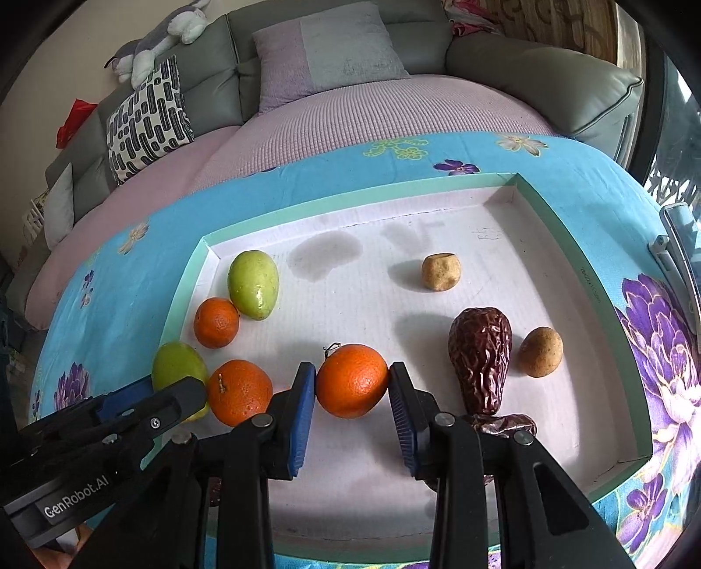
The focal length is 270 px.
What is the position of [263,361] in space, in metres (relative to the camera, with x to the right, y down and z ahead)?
(-0.056, 0.039, 0.165)

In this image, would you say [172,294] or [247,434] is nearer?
[247,434]

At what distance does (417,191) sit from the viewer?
19.8cm

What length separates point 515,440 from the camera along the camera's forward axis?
2.50 inches

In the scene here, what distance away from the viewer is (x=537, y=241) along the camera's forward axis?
0.167m

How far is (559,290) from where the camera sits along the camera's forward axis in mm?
143

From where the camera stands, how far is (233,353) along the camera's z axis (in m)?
0.173

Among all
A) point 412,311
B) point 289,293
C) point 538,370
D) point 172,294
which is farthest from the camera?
point 172,294

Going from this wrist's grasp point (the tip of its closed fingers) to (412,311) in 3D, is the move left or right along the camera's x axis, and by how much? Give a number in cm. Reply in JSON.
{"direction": "right", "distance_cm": 3.8}

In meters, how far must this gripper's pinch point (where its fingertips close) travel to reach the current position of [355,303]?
0.057

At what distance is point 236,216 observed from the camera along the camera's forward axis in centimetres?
27.4

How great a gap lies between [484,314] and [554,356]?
1.77 inches

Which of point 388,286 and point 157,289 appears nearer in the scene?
point 388,286

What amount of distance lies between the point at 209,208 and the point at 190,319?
0.609 ft

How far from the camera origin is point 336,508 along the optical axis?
108 mm

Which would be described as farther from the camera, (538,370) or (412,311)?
(412,311)

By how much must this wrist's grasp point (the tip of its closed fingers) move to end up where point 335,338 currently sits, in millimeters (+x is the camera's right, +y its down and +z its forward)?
(-9, -14, 34)

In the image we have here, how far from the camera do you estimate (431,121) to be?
333mm

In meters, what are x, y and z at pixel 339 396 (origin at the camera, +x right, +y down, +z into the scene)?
(-0.004, 0.040, 0.109)

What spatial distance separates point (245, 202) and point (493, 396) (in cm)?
30.7

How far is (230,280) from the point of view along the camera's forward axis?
16.8 centimetres

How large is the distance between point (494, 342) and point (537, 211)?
131mm

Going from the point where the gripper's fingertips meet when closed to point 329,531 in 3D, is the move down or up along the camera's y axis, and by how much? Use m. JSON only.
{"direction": "down", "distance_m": 0.083}

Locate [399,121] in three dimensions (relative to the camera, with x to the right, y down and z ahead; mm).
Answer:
(79, -279, 346)

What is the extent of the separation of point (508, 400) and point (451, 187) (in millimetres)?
163

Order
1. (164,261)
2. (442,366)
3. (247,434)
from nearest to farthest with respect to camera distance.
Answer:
(247,434), (442,366), (164,261)

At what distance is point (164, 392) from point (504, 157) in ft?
1.209
